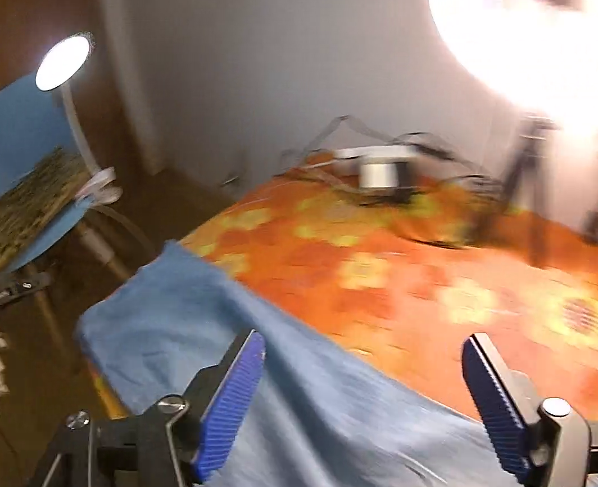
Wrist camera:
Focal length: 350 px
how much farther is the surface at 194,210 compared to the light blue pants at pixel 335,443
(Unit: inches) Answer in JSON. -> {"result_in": 42.6}
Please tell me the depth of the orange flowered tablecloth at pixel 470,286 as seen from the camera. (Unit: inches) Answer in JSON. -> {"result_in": 16.2}
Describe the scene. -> A robot gripper with two open fingers is above a table covered in a bright orange and yellow floral cloth, with a piece of blue fabric lying along the near edge. Cables and a power adapter sit toward the back by a plain wall, near a black stand under a very bright light. At left, a small lit lamp is by a blue chair with a woven-looking seat.
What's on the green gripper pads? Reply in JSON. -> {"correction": "The gripper pads are blue, not green.", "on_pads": "ridges, with nothing held between them"}
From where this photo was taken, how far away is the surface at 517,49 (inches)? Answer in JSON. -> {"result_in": 14.1}
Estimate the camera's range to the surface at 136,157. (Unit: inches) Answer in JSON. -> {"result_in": 64.0}
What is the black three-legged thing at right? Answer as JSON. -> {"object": "tripod"}
